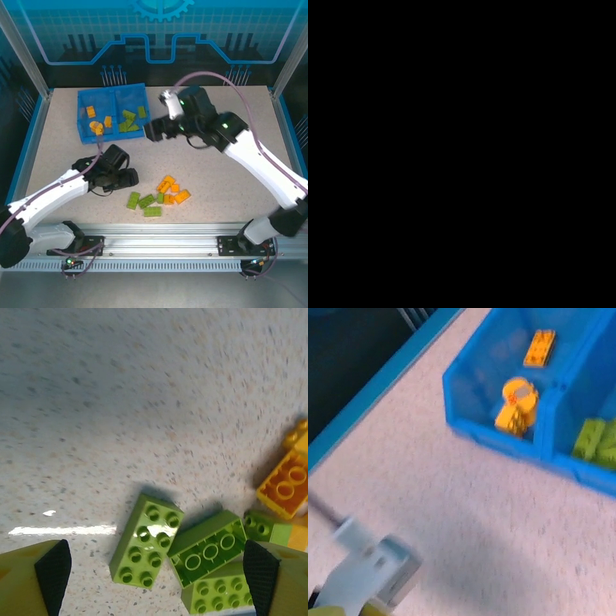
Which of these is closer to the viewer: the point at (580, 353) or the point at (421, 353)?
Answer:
the point at (580, 353)
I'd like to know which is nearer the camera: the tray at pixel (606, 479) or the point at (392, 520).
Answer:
the tray at pixel (606, 479)
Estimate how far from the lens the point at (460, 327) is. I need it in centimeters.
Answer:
69.9cm
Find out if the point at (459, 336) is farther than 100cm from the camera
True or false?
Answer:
false
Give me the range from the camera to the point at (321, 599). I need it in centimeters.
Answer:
27.4cm
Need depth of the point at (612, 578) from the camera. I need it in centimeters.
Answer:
37.9cm
